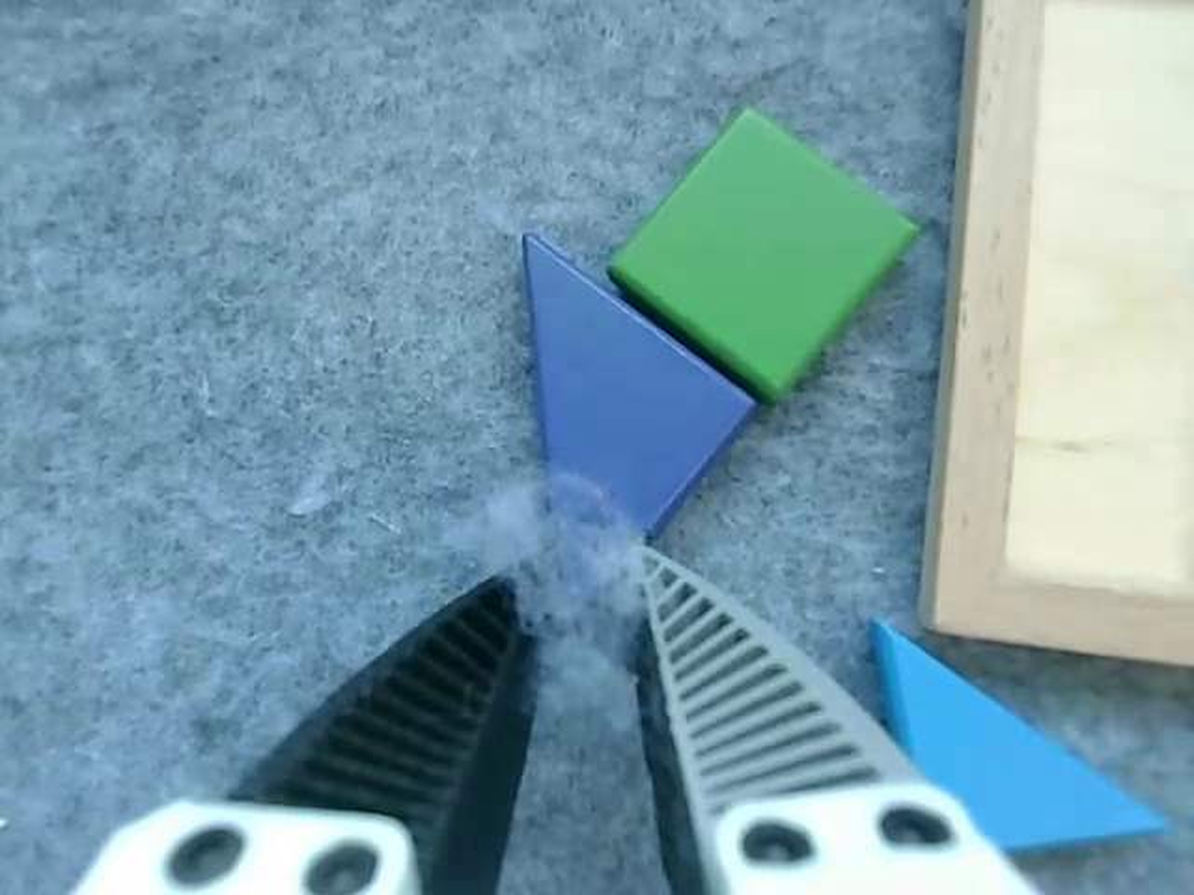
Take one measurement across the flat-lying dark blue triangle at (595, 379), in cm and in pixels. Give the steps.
Physical size ≈ 2.5 cm
Endpoints: (545, 444), (643, 318)
Size in pixels = √((643 - 545)² + (444 - 318)²) = 160 px
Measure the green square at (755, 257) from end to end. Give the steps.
Physical size ≈ 3.4 cm
Endpoints: (689, 340), (830, 164)
Size in pixels = √((830 - 689)² + (340 - 164)²) = 226 px
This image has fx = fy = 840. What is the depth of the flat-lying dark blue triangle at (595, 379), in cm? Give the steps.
Distance from the camera = focal length · physical size / size in pixels = 840 · 2.5 / 160 = 13.1 cm
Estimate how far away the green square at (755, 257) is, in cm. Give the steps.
Distance from the camera = focal length · physical size / size in pixels = 840 · 3.4 / 226 = 12.6 cm
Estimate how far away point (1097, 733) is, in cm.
12.5
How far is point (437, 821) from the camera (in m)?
0.080
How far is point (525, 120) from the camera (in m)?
0.147
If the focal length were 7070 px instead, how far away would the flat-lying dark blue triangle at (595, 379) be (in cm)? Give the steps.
Distance from the camera = focal length · physical size / size in pixels = 7070 · 2.5 / 160 = 110.5 cm
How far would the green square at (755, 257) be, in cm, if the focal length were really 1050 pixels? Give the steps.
Distance from the camera = focal length · physical size / size in pixels = 1050 · 3.4 / 226 = 15.8 cm
